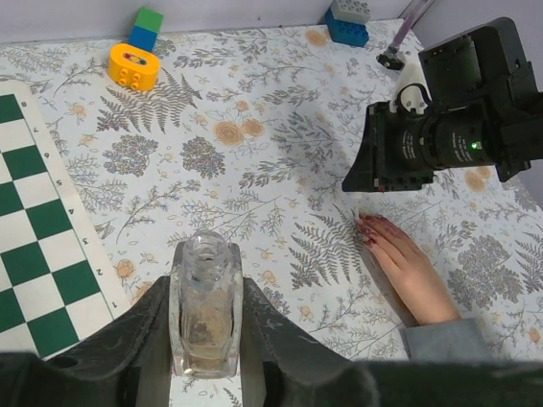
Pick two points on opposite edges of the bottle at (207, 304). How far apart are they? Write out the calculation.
Real size ≈ 2.1 cm
Endpoints: (169, 304), (241, 304)
Size in pixels = 241 − 169 = 72 px
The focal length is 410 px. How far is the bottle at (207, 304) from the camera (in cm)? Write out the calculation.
Distance = focal length × real size / size in pixels = 410 × 2.1 / 72 = 12.0 cm
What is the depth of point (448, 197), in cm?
63.4
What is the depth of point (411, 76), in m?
0.430
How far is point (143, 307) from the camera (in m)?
0.110
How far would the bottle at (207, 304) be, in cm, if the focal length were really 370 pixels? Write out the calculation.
Distance = focal length × real size / size in pixels = 370 × 2.1 / 72 = 10.8 cm
